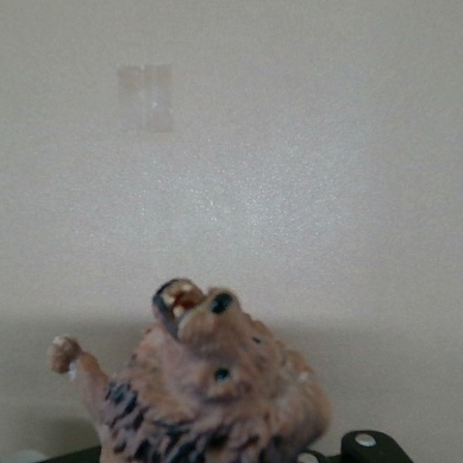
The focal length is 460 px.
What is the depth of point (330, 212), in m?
0.187
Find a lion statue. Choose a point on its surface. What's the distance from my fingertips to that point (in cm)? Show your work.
Where the fingertips would meet: at (168, 416), depth: about 16.4 cm
Lion statue: at (206, 417), depth: about 7.5 cm
Forward = object depth - fingertip depth = 7.5 - 16.4 = -8.9 cm
Right of the fingertips: about 1.2 cm
Down from the fingertips: about -3.4 cm
Distance = sqrt(forward^2 + right^2 + down^2) = sqrt((-8.9)^2 + 1.2^2 + (-3.4)^2) = 9.6 cm
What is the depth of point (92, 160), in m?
0.190
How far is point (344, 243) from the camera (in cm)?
18.6
